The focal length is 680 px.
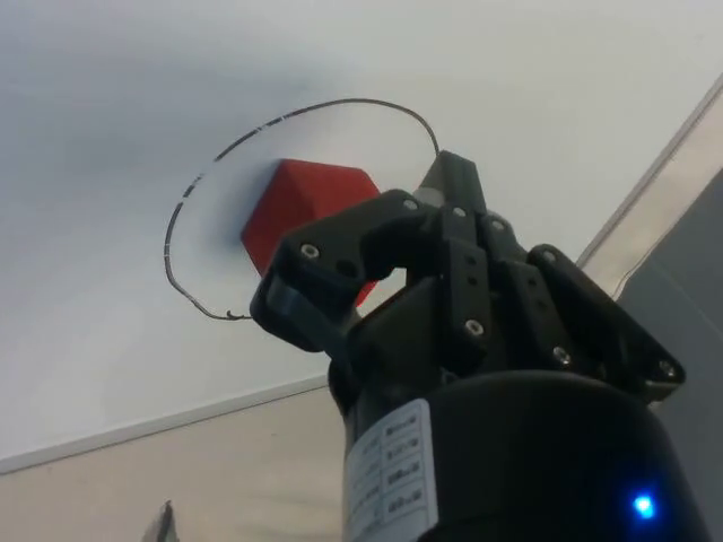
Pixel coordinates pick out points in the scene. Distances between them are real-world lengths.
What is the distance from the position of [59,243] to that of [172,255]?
52 mm

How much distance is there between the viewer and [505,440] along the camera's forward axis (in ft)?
0.348

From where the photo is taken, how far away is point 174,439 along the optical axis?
47.7cm

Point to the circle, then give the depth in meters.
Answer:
[338, 137], 0.305 meters

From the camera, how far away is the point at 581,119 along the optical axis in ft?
1.224

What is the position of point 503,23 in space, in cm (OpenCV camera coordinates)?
(5.8, -10.8, 28.7)

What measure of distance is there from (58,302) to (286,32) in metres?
0.166

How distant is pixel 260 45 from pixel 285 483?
1.523 ft

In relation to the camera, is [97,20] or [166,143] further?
[166,143]

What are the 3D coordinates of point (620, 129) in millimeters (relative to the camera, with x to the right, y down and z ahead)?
(149, -89, 400)

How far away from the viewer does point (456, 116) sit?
324mm

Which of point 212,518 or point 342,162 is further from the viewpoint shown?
point 212,518

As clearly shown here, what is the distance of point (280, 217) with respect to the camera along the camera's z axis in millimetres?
296

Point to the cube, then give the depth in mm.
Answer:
(296, 210), 284 mm

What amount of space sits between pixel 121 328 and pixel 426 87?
7.69 inches

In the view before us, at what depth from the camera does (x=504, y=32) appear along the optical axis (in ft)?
0.956

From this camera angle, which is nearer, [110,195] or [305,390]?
[110,195]

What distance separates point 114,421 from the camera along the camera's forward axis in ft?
1.394

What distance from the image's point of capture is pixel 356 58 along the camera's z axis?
0.271m
